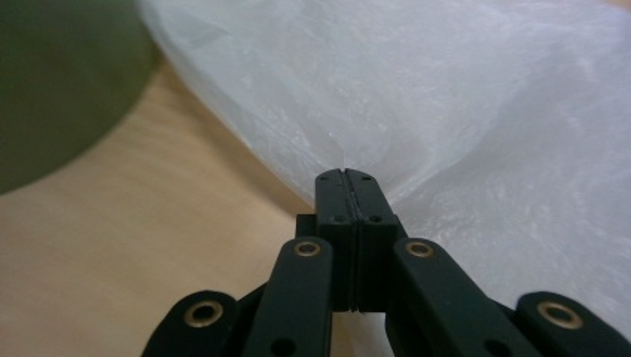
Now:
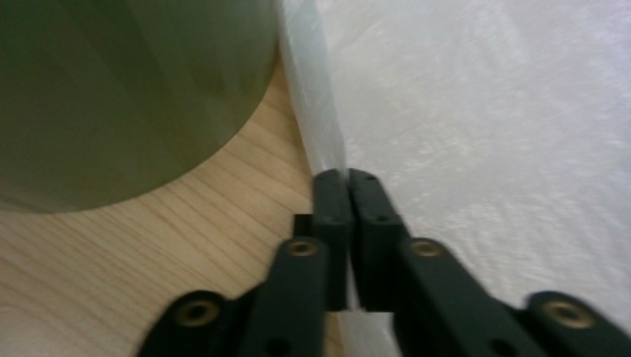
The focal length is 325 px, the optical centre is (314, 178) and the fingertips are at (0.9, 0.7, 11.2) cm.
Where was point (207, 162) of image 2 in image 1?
[98, 151]
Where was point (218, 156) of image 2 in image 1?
[108, 146]
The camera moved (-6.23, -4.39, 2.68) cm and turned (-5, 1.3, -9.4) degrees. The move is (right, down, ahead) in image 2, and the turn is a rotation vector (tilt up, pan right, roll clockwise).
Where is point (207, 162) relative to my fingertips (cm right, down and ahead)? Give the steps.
In image 1: (98, 151)
Lens distortion: small
With the camera's turn undone = (98, 151) rotated by (5, -1.3, 9.4) degrees = (94, 85)
Shift in x = 94 − 207 = -113 px
Pixels from centre = 94 − 314 = -220 px
Depth = (focal length × move right − pixels from centre × move ahead) ÷ shift = (325 × (-6.23) − (-220) × 2.68) ÷ (-113) = (-2024.75 − (-589.6)) ÷ (-113) = -1435.15 ÷ (-113) = 12.7 cm
Right of the camera = (x − centre x) × depth ÷ focal length = (207 − 314) × 12.7 ÷ 325 = -4.2 cm
Down from the camera = (y − centre y) × depth ÷ focal length = (162 − 178) × 12.7 ÷ 325 = -0.6 cm
From the fingertips = (right, down, depth) − fingertips = (-4.2, -0.6, 12.7) − (0.9, 0.7, 11.2) = (-5.1, -1.3, 1.5) cm
Is that point where the fingertips would close? no
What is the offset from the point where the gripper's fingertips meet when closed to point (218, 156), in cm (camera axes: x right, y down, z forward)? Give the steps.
In image 1: (108, 146)
Lens distortion: small
With the camera's turn undone = (108, 146) rotated by (5, -1.3, 9.4) degrees = (105, 81)
Shift in x = 105 − 218 = -113 px
Pixels from centre = 105 − 314 = -209 px
Depth = (focal length × move right − pixels from centre × move ahead) ÷ shift = (325 × (-6.23) − (-209) × 2.68) ÷ (-113) = (-2024.75 − (-560.12)) ÷ (-113) = -1464.63 ÷ (-113) = 13.0 cm
Right of the camera = (x − centre x) × depth ÷ focal length = (218 − 314) × 13.0 ÷ 325 = -3.8 cm
Down from the camera = (y − centre y) × depth ÷ focal length = (156 − 178) × 13.0 ÷ 325 = -0.9 cm
From the fingertips = (right, down, depth) − fingertips = (-3.8, -0.9, 13.0) − (0.9, 0.7, 11.2) = (-4.7, -1.6, 1.8) cm
Is that point where the fingertips would close? no
